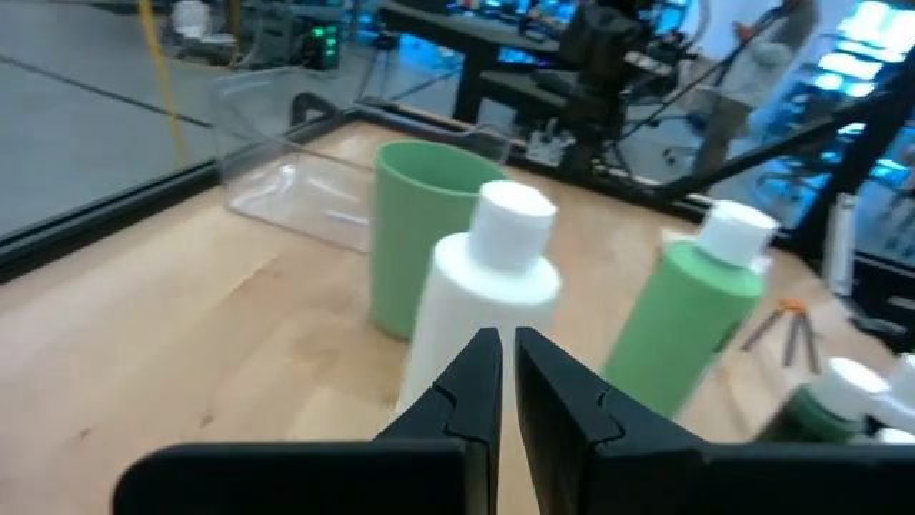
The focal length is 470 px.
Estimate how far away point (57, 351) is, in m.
0.253
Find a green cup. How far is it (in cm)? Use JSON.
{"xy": [426, 200], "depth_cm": 26.1}
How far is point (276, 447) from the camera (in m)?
0.036
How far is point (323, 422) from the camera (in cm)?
25.7
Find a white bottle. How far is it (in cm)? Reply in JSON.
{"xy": [493, 283], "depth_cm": 16.3}
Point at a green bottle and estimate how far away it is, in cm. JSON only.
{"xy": [704, 291], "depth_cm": 21.3}
